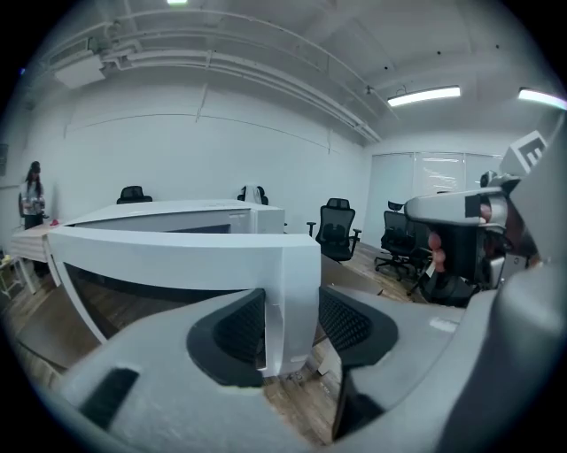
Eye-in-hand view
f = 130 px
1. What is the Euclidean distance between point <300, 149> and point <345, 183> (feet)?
around 4.6 feet
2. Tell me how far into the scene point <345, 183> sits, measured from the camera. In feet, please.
around 9.8 feet
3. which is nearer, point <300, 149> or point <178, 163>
point <178, 163>
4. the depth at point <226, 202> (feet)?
around 1.2 feet
